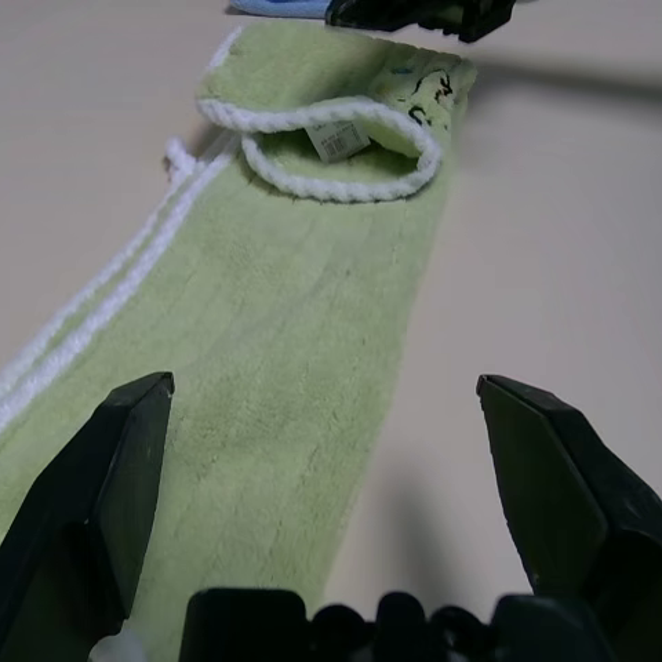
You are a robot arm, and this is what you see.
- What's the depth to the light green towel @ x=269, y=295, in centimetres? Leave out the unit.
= 20.3
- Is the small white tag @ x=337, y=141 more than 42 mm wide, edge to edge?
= no
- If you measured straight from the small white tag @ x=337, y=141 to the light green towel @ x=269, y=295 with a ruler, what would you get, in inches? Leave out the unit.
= 4.0
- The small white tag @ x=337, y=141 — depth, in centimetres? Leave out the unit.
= 26.0
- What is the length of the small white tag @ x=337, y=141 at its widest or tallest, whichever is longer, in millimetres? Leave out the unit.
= 25
